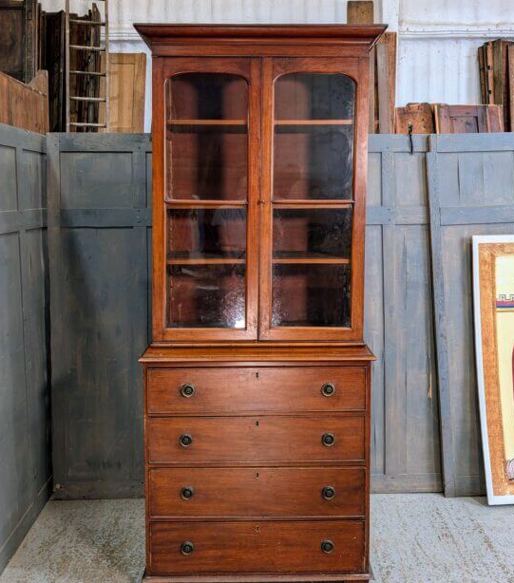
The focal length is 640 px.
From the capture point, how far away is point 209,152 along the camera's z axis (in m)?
2.39

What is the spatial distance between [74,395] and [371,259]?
1576 mm

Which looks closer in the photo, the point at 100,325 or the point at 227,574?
the point at 227,574

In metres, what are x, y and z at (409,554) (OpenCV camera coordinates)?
(0.62, 1.07, 2.60)

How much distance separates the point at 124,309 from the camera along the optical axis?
121 inches

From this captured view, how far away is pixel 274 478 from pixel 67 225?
1.54 m

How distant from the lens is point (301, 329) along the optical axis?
7.94 ft

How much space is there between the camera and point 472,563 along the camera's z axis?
251 cm

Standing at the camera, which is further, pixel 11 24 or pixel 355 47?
pixel 11 24

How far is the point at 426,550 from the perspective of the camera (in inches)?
103

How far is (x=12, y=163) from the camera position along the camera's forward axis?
2.61m

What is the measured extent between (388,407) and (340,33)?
174cm

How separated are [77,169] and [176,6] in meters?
1.55

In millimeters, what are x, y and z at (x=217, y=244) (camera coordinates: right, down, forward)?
(-151, -178, 2415)

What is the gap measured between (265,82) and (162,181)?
20.6 inches

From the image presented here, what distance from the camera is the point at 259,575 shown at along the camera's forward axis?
7.79ft

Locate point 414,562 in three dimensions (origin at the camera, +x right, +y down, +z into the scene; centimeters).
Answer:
(62, 107, 254)

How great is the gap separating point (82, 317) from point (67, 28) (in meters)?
1.70

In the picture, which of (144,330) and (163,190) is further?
(144,330)

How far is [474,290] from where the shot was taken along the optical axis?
3.01m

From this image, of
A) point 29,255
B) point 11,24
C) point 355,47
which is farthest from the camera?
point 11,24

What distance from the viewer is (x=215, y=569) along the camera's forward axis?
2389mm

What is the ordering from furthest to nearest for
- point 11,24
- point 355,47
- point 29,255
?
point 11,24 > point 29,255 > point 355,47
